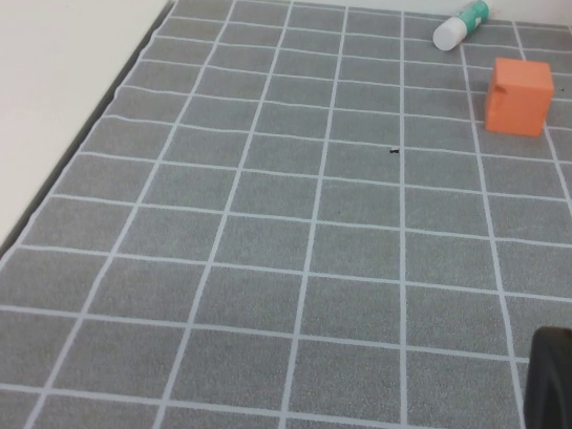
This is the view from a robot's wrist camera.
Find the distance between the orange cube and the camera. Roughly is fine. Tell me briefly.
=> It's roughly 16 inches from the lens.
